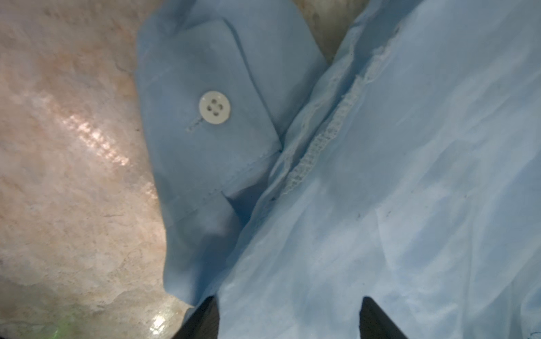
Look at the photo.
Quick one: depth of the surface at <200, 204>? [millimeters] approximately 112 millimeters
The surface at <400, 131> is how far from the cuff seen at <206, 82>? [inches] approximately 4 inches
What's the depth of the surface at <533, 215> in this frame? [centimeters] approximately 17 centimeters
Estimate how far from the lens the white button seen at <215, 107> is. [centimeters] approximately 10 centimeters
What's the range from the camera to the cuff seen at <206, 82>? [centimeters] approximately 10 centimeters
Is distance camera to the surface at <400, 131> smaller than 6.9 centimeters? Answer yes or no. no
